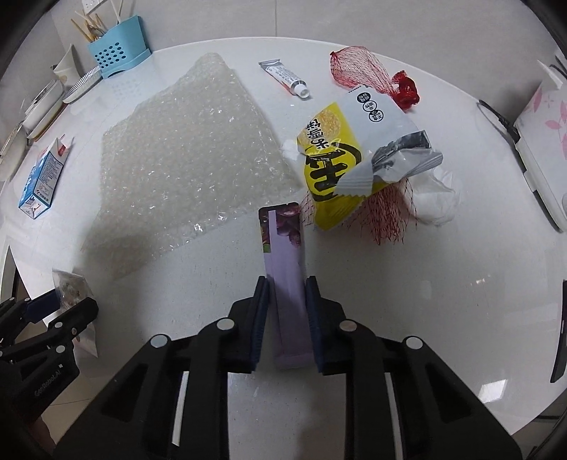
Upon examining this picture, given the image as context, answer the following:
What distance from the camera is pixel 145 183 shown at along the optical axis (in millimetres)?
157

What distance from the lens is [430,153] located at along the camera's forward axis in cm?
8.9

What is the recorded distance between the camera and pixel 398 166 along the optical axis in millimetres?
90

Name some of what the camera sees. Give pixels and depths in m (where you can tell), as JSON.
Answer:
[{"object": "clear bag", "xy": [70, 287]}, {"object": "long purple wrapper", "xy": [284, 240], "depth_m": 0.131}, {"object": "blue holder", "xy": [113, 53]}, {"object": "yellow snack bag", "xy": [332, 166], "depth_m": 0.118}, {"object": "tube", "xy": [285, 80], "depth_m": 0.193}]

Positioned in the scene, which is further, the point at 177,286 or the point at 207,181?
the point at 207,181

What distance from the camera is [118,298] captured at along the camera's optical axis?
12.1 cm

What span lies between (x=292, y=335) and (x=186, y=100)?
0.856 feet

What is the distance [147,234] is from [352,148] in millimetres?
154

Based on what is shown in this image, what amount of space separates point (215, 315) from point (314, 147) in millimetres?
120

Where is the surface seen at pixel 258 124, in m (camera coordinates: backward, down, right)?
(-0.180, -0.097, -0.028)

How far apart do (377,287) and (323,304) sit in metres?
0.053

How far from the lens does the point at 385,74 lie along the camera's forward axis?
17.5 cm

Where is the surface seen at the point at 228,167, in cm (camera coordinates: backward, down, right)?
(-16.1, -5.0, -4.7)

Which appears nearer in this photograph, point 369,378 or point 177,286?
point 369,378

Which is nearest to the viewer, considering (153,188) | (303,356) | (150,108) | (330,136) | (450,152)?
(303,356)

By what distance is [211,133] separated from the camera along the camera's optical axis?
6.94 inches

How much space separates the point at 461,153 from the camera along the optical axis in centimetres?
17.7

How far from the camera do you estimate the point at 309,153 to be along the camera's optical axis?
12.5 centimetres
